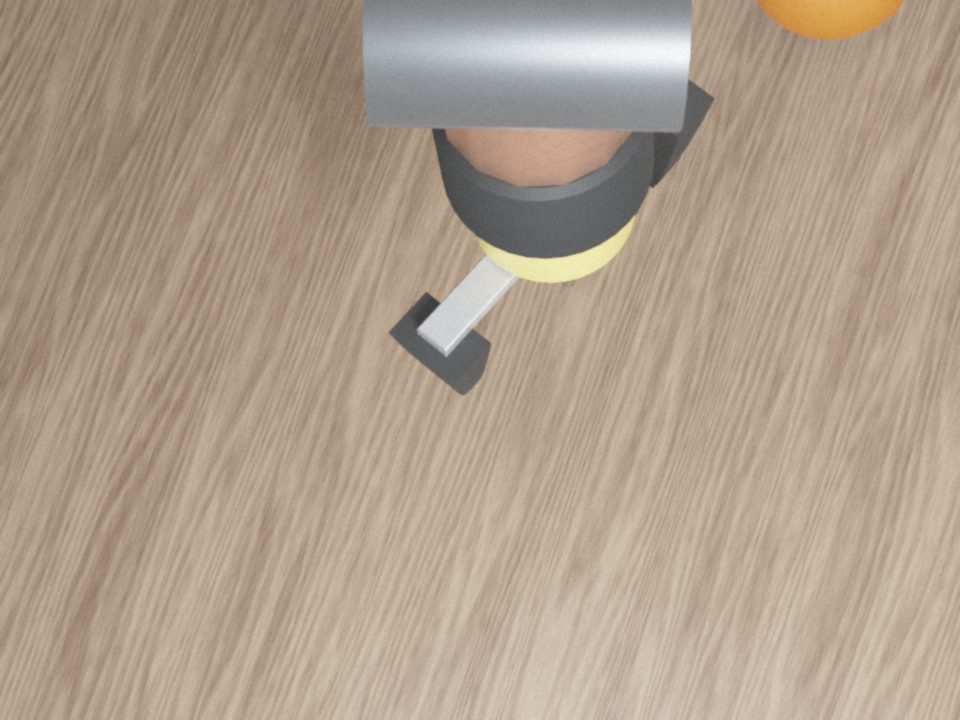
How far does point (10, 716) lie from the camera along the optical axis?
3.602 ft

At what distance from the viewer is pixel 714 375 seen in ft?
3.678

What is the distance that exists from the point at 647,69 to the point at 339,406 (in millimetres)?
406

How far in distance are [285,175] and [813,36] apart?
0.755ft

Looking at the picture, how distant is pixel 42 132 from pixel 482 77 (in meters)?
0.440

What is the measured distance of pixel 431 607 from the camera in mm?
1105

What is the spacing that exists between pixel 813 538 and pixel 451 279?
0.186 meters

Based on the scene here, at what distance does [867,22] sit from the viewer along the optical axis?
3.624 ft

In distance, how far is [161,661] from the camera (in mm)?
1101

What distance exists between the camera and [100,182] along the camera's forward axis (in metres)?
1.138

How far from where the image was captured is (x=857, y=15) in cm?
109.7

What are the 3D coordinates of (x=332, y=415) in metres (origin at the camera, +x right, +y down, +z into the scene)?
(-0.062, 0.023, 1.119)

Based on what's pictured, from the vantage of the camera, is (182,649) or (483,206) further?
(182,649)

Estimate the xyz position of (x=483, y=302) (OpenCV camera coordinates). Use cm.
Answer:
(0.1, -2.0, 90.9)

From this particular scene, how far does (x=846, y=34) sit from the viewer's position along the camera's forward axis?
1.112m

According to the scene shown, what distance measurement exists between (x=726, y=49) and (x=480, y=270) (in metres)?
0.276

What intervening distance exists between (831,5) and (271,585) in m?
0.331

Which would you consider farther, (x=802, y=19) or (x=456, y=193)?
(x=802, y=19)

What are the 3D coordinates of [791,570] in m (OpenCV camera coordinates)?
(0.129, 0.087, 1.106)

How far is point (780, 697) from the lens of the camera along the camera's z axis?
109.7 cm
